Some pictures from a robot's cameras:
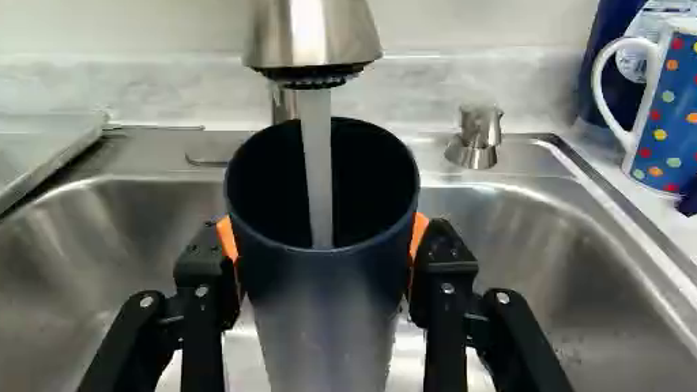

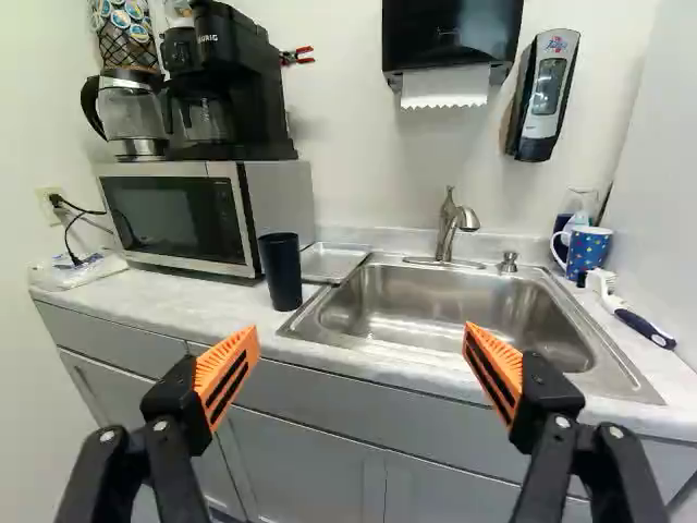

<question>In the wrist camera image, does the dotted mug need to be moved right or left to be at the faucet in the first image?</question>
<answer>left</answer>
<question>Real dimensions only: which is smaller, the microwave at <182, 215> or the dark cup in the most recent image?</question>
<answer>dark cup</answer>
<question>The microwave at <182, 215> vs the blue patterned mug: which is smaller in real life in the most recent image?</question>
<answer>blue patterned mug</answer>
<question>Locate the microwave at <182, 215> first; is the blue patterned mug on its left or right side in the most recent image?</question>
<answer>right</answer>
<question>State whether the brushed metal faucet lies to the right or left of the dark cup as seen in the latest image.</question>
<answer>right</answer>
